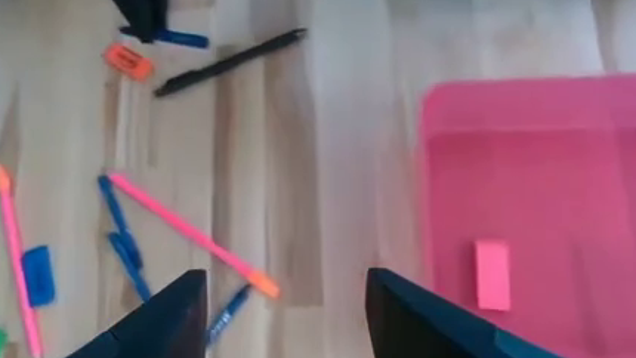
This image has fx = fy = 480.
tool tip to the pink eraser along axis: 21.4 cm
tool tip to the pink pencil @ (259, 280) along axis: 23.5 cm
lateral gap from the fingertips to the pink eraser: Right 16.7 cm
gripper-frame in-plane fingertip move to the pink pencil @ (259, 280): Left 0.2 cm and down 13.0 cm
